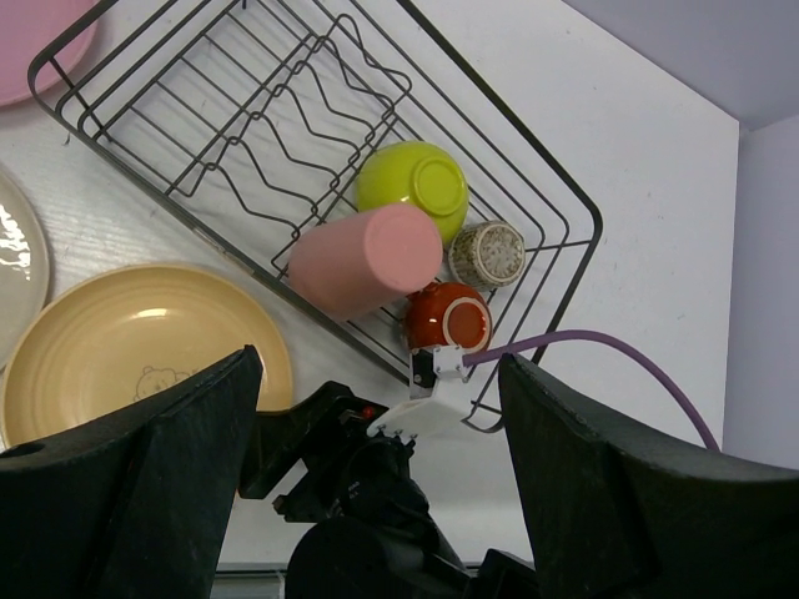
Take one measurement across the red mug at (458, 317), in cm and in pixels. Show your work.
Physical span: about 7.6 cm
Edges: (405, 317), (490, 317)
Apparent span = 490 - 405 = 85 px
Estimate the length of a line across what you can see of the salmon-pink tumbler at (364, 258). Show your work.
Physical span: about 6.7 cm
Edges: (350, 216), (380, 306)
Apparent span = sqrt((380 - 350)^2 + (306 - 216)^2) = 95 px
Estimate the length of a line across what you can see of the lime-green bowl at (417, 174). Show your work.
Physical span: about 10.1 cm
Edges: (363, 165), (467, 205)
Apparent span = sqrt((467 - 363)^2 + (205 - 165)^2) = 111 px
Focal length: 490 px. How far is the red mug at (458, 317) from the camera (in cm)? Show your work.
Distance from the camera = focal length * physical span / apparent span = 490 * 7.6 / 85 = 43.8 cm
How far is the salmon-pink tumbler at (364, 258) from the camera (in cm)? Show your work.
Distance from the camera = focal length * physical span / apparent span = 490 * 6.7 / 95 = 34.6 cm
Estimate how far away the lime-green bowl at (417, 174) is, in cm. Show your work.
Distance from the camera = focal length * physical span / apparent span = 490 * 10.1 / 111 = 44.6 cm
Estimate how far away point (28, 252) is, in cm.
35.1
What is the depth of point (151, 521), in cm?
8.6
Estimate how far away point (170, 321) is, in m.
0.39
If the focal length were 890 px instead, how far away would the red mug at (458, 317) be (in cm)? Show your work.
Distance from the camera = focal length * physical span / apparent span = 890 * 7.6 / 85 = 79.6 cm
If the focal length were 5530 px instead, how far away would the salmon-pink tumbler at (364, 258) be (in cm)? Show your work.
Distance from the camera = focal length * physical span / apparent span = 5530 * 6.7 / 95 = 390.0 cm
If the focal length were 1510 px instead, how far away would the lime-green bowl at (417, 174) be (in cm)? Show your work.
Distance from the camera = focal length * physical span / apparent span = 1510 * 10.1 / 111 = 137.4 cm
